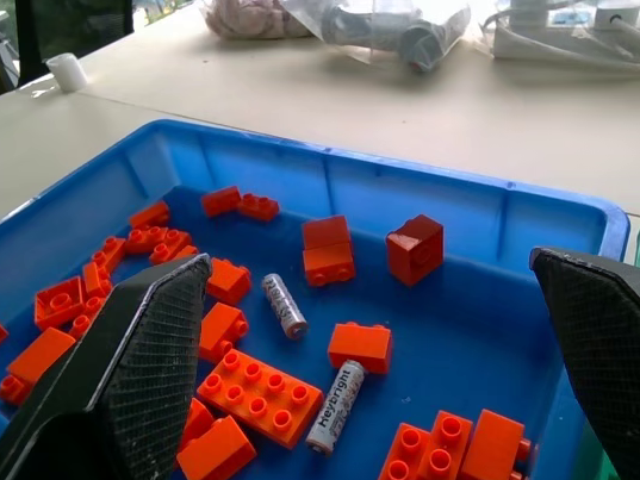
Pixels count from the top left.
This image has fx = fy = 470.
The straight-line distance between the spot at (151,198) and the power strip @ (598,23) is forty centimetres.
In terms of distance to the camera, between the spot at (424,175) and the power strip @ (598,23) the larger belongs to the power strip @ (598,23).
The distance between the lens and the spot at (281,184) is thirty-two centimetres.
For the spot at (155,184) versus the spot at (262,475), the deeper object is the spot at (155,184).
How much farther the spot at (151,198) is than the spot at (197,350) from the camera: twenty-eight centimetres.
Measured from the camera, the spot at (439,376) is twenty-two centimetres away.
